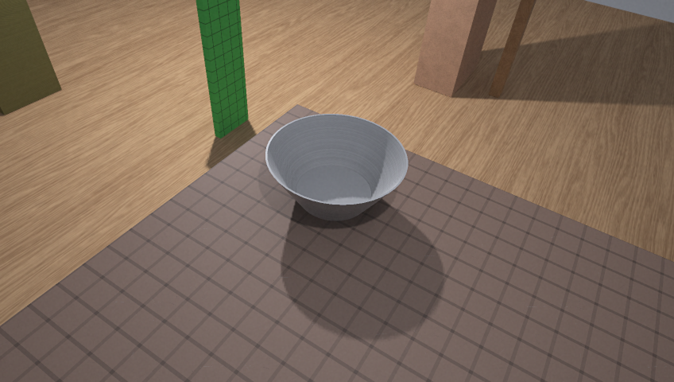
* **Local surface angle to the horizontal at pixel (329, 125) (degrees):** 61°
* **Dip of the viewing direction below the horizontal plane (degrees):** 43°
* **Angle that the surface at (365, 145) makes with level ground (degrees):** 60°
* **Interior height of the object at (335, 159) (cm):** 7.7 cm
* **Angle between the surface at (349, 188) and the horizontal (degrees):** 0°
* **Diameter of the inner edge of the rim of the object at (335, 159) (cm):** 21.1 cm
